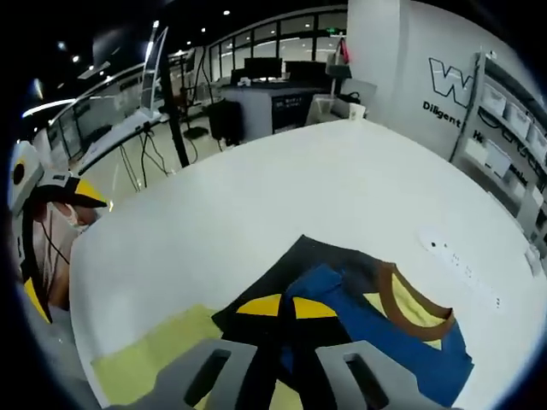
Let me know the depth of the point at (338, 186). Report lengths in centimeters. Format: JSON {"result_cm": 32.1}
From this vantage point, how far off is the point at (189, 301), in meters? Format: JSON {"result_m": 0.167}
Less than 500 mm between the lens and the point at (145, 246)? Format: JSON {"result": true}
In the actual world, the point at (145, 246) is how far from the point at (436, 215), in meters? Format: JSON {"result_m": 0.529}
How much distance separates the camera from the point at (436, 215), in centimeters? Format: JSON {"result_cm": 27.5}
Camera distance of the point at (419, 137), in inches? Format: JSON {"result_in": 64.6}
